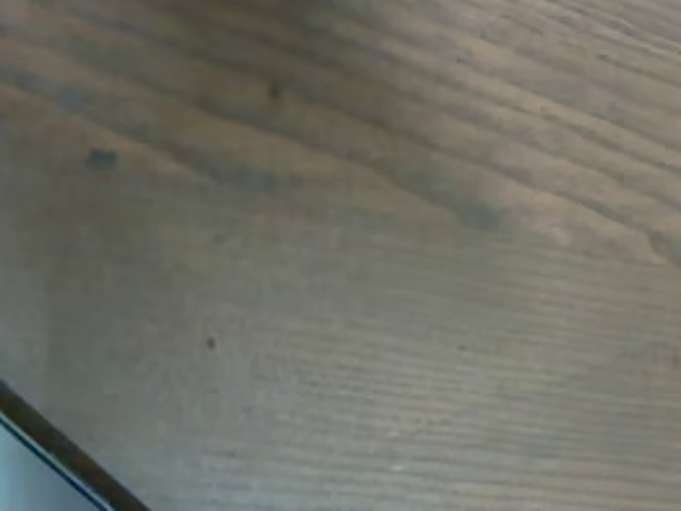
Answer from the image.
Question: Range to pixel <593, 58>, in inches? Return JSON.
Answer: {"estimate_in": 12.7}

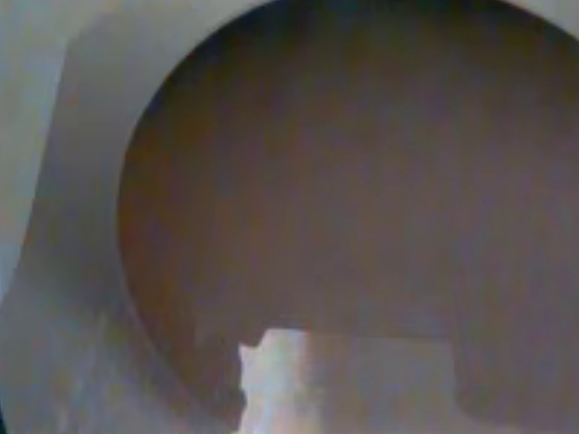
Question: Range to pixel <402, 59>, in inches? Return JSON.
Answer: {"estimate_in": 2.7}

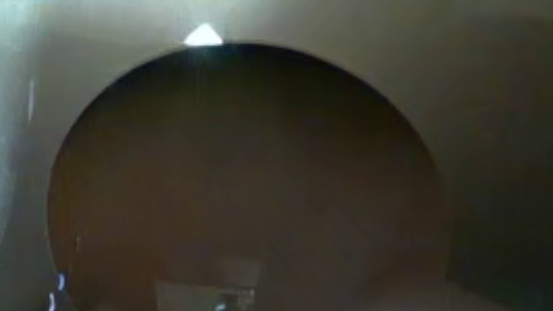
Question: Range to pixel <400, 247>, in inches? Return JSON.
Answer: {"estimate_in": 3.3}

